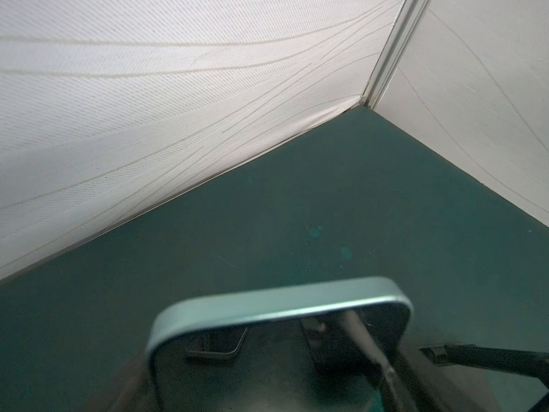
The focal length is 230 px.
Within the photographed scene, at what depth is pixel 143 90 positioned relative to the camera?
7.56 inches

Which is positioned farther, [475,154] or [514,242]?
[475,154]

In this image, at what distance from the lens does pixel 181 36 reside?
18.3cm

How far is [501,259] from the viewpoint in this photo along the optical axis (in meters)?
0.30

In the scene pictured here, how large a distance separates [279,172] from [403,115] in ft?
1.10

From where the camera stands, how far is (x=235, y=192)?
302mm

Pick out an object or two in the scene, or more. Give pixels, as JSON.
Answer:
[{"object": "phone", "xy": [281, 307]}]

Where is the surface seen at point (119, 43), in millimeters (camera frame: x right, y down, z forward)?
(-109, -107, 159)

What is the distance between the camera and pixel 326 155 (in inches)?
14.67

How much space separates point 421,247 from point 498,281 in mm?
95

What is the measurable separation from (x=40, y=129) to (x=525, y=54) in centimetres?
57.8

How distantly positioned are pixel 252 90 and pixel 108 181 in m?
0.18

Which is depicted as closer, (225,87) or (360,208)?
(225,87)

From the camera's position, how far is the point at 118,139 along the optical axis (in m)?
0.20

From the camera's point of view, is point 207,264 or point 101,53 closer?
point 101,53

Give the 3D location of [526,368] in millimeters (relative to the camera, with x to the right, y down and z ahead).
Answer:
(154, 93, 145)

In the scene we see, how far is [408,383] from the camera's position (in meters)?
0.06

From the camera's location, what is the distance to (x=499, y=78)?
35.9cm
